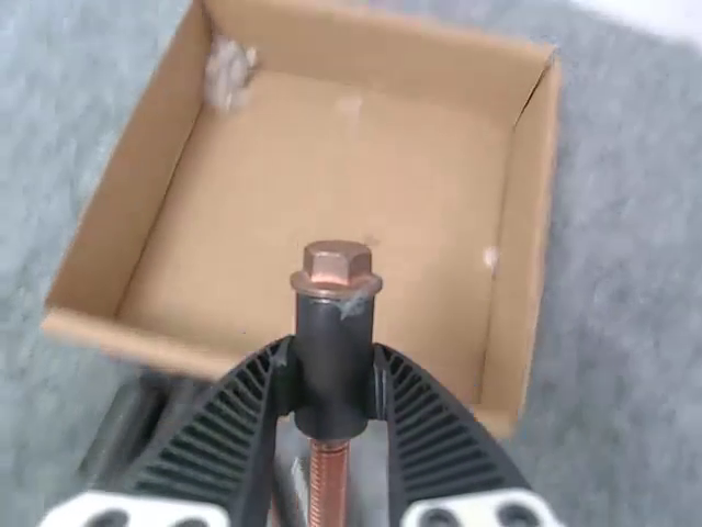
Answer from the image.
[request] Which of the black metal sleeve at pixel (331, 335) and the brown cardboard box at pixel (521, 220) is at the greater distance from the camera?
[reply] brown cardboard box
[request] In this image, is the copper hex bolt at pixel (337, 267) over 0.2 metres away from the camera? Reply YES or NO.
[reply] NO.
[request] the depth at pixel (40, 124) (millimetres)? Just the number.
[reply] 241
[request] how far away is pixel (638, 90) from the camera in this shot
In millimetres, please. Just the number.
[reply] 260
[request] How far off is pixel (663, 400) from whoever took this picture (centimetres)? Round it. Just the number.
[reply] 20
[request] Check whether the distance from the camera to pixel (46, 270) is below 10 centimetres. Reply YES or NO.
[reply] NO.
